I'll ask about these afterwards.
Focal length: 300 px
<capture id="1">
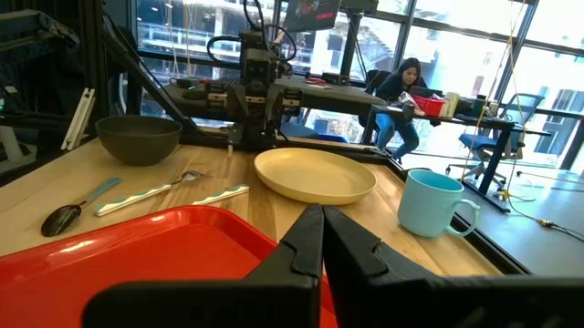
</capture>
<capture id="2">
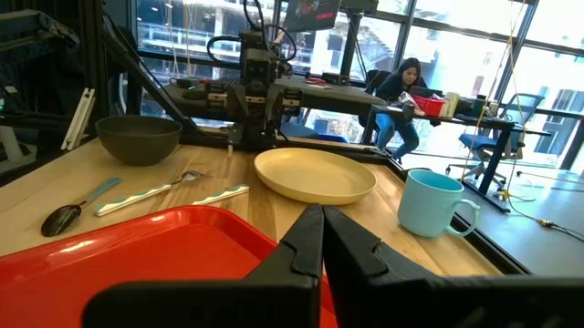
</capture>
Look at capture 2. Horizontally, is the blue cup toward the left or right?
Right
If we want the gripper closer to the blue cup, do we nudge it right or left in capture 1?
Right
